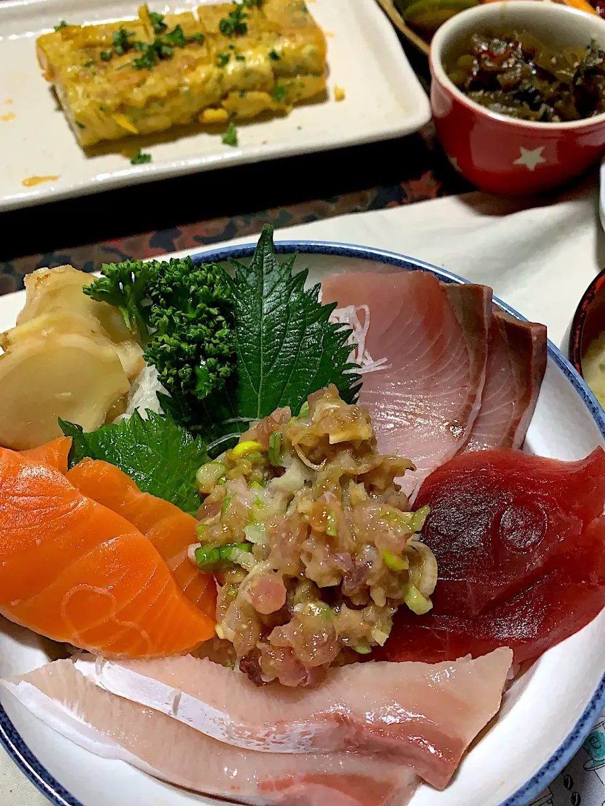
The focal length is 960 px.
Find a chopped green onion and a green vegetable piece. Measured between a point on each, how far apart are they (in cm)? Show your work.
Chopped green onion: at (220, 555), depth ≈ 24.2 cm
Green vegetable piece: at (280, 343), depth ≈ 28.6 cm
Difference in the image plane ≈ 5.8 cm
Depth difference = 28.6 - 24.2 = 4.4 cm
Straight-line distance = √(difference in the image plane² + depth difference²) = √(5.8² + 4.4²) = 7.3 cm
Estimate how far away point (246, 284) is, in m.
0.289
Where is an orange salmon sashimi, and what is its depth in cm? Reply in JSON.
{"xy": [149, 523], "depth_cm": 25.1}
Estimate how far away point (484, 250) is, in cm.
36.0
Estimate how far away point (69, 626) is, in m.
0.235
